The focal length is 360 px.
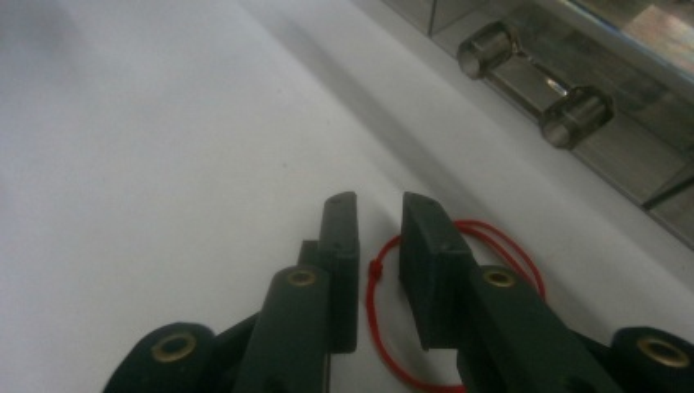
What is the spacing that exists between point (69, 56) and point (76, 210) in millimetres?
81

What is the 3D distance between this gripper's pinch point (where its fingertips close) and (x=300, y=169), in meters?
0.036

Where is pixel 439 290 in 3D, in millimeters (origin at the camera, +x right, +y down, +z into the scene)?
(19, 18, 70)

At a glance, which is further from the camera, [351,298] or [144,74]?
[144,74]

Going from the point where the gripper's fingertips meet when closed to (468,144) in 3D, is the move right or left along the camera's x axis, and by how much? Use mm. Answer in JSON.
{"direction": "right", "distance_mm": 37}

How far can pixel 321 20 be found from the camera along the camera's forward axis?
16.3 cm

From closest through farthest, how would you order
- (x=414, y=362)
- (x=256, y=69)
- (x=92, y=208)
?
1. (x=414, y=362)
2. (x=92, y=208)
3. (x=256, y=69)

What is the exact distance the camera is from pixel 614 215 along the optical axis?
4.63 inches

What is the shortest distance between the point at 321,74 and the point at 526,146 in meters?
0.085

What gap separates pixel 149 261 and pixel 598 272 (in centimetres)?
14.3

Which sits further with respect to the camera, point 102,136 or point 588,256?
point 102,136

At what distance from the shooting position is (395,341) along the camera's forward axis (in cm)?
10.3

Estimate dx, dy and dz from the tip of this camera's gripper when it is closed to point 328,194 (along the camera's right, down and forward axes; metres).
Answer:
(-0.015, -0.009, 0.012)

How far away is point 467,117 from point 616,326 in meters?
0.083

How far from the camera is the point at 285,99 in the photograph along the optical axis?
0.143 m

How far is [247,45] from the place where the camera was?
0.516 ft

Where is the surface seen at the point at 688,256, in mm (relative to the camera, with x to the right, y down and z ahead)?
(108, 18, 111)

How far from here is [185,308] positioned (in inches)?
4.31

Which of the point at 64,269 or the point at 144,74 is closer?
the point at 64,269

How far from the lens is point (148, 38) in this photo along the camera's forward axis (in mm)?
162

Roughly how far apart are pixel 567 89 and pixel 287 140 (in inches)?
3.60

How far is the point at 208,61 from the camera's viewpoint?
15.4cm

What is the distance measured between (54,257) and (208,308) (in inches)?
2.24

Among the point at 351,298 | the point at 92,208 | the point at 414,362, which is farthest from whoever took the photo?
the point at 92,208

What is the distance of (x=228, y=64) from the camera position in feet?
0.500

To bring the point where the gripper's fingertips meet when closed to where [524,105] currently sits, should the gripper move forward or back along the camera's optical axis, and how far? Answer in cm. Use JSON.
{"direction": "back", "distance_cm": 3.4}

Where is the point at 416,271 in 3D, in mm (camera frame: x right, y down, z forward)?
(16, 17, 80)
